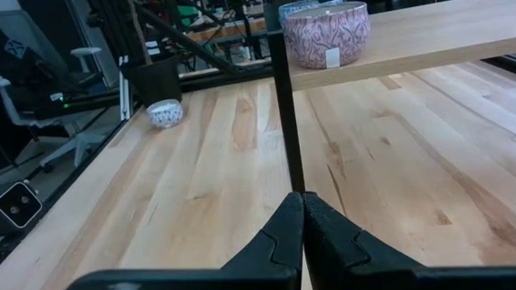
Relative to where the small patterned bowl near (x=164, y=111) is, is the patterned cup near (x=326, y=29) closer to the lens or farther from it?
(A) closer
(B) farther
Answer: A
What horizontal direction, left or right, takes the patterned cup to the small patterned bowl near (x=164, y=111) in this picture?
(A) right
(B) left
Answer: B
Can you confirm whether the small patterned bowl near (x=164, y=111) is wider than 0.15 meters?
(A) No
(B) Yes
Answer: A
